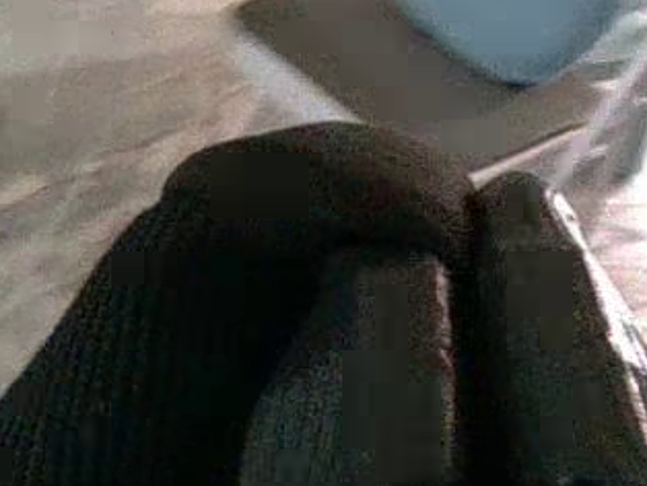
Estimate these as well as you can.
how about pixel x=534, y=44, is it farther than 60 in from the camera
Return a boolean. False
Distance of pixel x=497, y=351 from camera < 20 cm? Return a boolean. True
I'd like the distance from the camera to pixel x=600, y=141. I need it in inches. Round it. 34 in.
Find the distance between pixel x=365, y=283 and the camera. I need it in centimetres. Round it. 7 cm.
